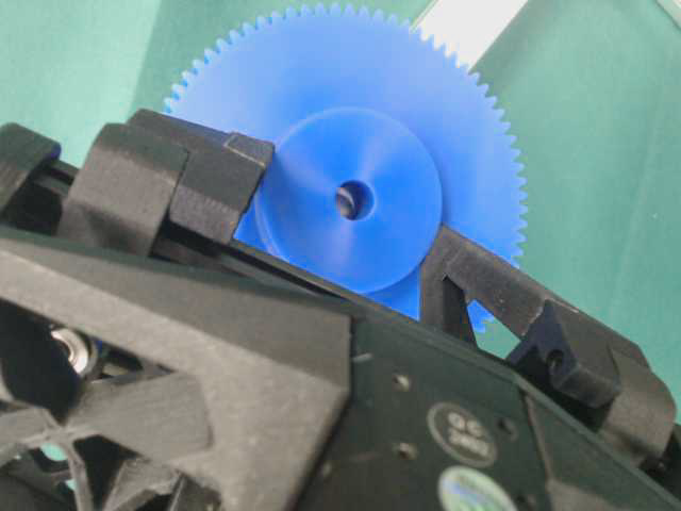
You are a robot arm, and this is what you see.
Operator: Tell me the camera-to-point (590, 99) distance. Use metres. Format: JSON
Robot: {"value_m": 0.283}
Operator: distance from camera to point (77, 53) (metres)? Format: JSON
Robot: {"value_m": 0.274}
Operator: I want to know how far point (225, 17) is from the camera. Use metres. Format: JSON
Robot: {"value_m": 0.276}
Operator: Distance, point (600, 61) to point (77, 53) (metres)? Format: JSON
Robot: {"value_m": 0.211}
